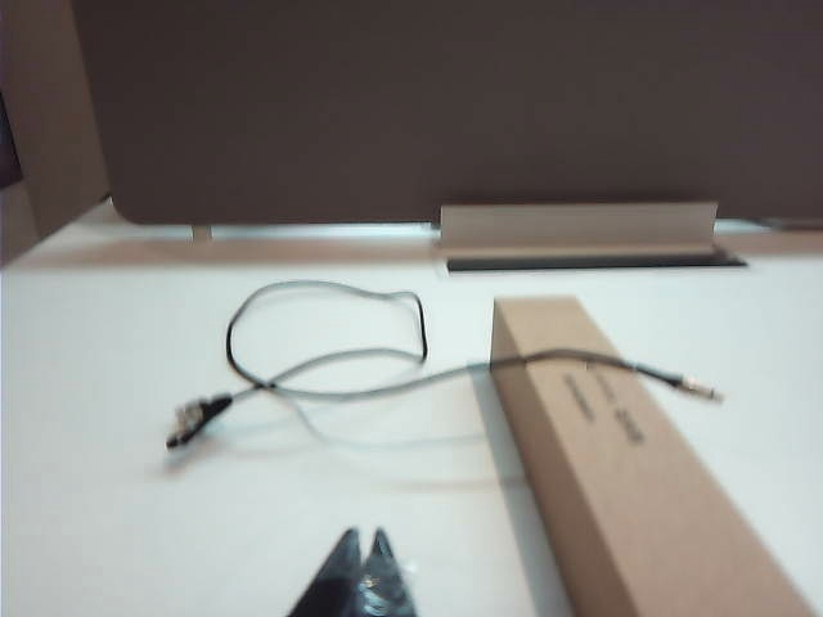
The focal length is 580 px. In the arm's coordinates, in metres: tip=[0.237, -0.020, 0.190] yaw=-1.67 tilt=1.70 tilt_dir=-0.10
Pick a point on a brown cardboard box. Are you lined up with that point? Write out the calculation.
Brown cardboard box: pixel (632, 477)
Spot straight below the gripper: below the picture
Offset right in the picture ≈ 0.103 m
Offset up in the picture ≈ 0.152 m
Picture right, in the arm's axes = (cos(yaw), sin(yaw)) = (cos(-1.67), sin(-1.67)) = (-0.099, -0.995)
Picture up, in the arm's axes = (-sin(yaw), cos(yaw)) = (0.995, -0.099)
Move = offset right × picture right + offset up × picture up = 0.103 × (-0.099, -0.995) + 0.152 × (0.995, -0.099) = (0.141, -0.118) m
Target = tip + move = (0.237, -0.020) + (0.141, -0.118) = (0.378, -0.138) m
Length of the move = √(0.141² + (-0.118)²) = 0.184 m
Lined up (within 0.02 m)? 0.184 ≥ 0.02, so no
